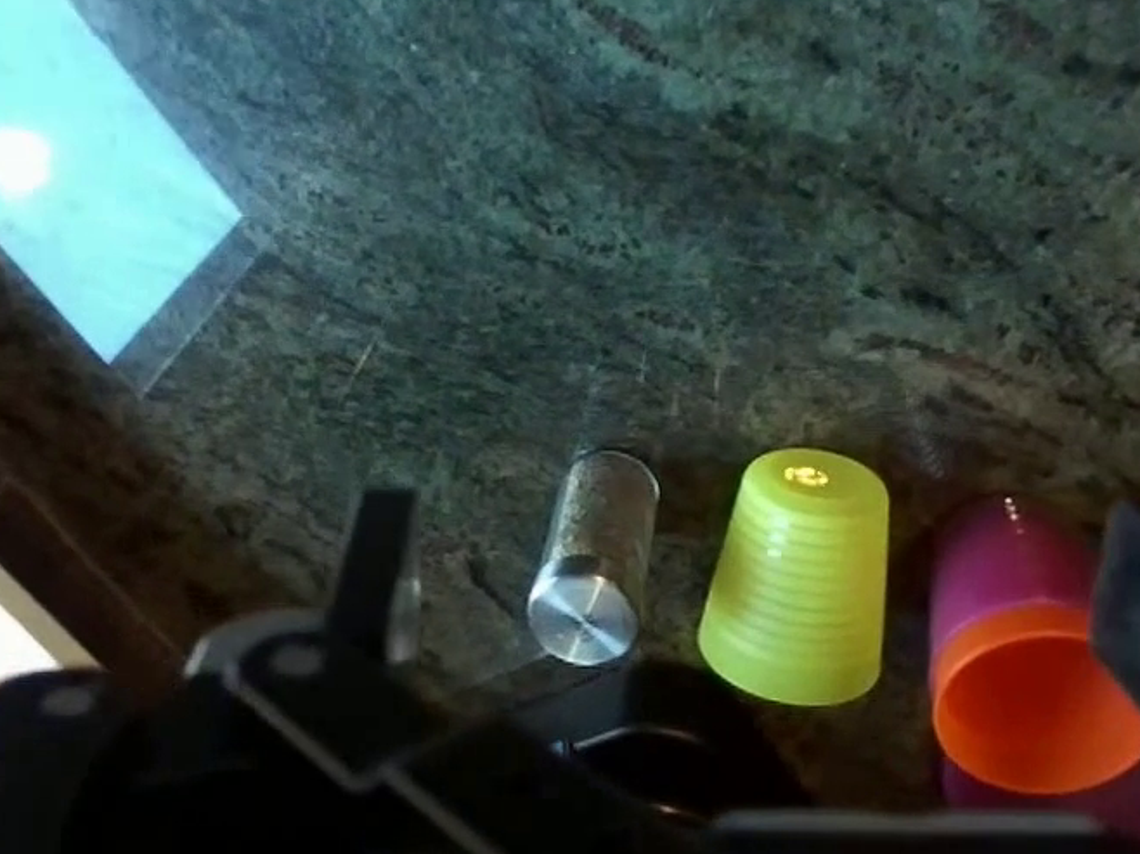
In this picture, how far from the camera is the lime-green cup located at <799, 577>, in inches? Measured from the camera, the lime-green cup located at <799, 577> is 19.5 in away.
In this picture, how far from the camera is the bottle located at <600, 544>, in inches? Measured from the camera, the bottle located at <600, 544> is 19.5 in away.
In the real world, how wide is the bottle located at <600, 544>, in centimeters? The bottle located at <600, 544> measures 4.1 cm across.
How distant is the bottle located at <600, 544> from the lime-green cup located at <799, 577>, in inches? From the lime-green cup located at <799, 577> to the bottle located at <600, 544> it is 3.1 in.
